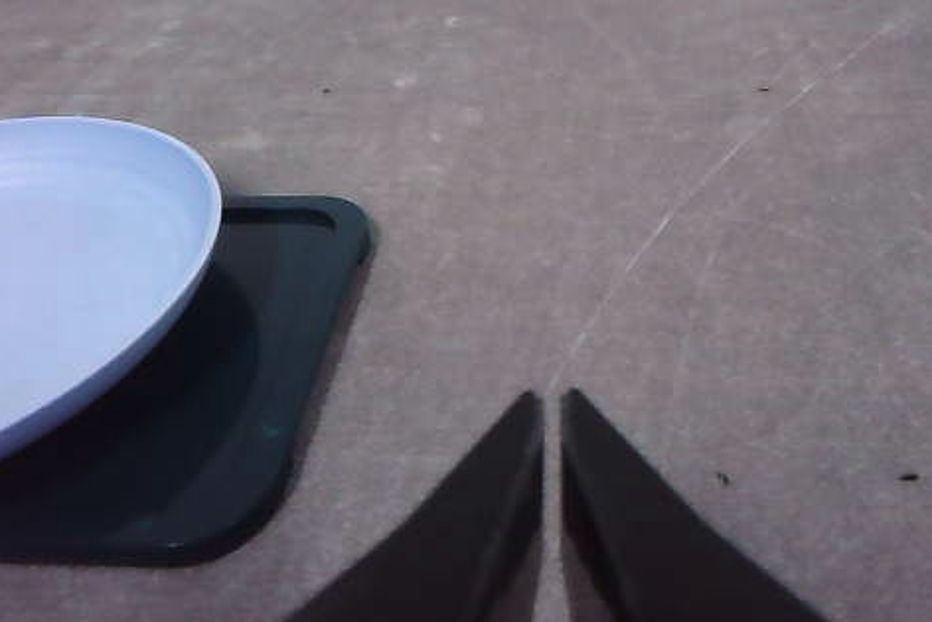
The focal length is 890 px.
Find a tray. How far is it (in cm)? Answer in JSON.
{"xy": [233, 423], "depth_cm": 26.8}
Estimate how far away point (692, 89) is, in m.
0.462
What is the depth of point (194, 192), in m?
0.330
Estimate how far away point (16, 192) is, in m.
0.361
